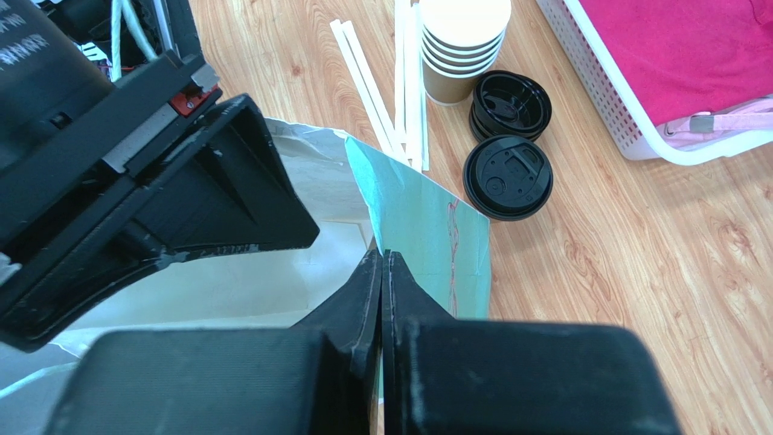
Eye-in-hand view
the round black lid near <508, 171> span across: 85 mm
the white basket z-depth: 422 mm
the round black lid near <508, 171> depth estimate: 381 mm
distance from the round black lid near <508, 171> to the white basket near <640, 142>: 167 mm
